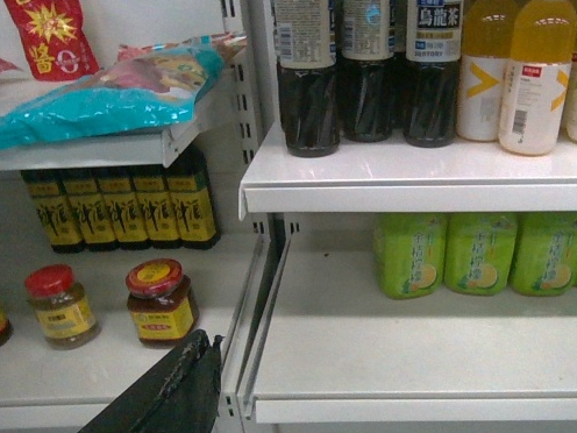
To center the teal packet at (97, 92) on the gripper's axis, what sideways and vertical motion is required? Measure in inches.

left by 9.9 / down by 1.6

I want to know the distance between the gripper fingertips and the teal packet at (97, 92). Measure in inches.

17.7

